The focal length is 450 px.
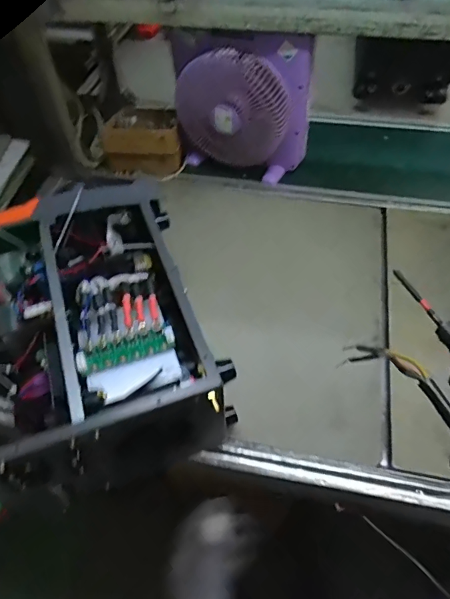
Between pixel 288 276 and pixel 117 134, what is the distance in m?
0.54

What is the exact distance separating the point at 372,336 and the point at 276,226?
0.951ft

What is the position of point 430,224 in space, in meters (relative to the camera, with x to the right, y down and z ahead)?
(0.455, -0.167, 0.991)

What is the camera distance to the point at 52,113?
0.99 meters

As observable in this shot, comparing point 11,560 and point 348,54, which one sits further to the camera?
point 348,54

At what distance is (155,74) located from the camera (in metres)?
1.71

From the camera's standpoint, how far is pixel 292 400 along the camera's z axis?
77.8cm

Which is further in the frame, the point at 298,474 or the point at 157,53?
the point at 157,53

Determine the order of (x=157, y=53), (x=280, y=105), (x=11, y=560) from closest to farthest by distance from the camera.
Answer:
(x=280, y=105), (x=11, y=560), (x=157, y=53)

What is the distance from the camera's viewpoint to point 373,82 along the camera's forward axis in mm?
1343

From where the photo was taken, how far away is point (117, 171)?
113.9 centimetres

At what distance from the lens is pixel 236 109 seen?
953mm

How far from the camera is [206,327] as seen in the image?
0.83 m

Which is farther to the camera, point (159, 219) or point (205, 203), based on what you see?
point (205, 203)

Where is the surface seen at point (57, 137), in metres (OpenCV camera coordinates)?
(-0.387, -0.376, 1.034)

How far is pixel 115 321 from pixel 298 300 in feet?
1.17

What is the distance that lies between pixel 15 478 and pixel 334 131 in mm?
1096

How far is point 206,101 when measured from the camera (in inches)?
38.29

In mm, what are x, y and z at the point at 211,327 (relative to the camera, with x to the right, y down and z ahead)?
(-25, 53, 829)

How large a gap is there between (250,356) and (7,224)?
18.29 inches

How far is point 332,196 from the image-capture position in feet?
3.50

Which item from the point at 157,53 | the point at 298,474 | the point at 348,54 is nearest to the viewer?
the point at 298,474

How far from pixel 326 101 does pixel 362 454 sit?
3.334ft
